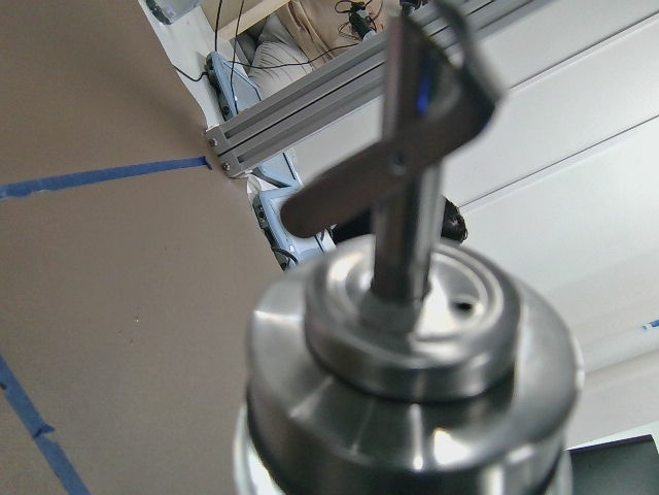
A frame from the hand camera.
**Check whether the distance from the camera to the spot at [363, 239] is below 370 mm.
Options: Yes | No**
Yes

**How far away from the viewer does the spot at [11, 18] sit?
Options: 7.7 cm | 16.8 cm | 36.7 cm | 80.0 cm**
36.7 cm

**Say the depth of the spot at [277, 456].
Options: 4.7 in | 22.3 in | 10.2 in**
4.7 in

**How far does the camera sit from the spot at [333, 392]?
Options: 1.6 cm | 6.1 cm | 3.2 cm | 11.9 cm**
11.9 cm

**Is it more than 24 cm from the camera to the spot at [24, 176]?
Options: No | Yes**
Yes

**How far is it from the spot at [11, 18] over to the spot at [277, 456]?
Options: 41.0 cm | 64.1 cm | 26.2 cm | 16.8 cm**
41.0 cm

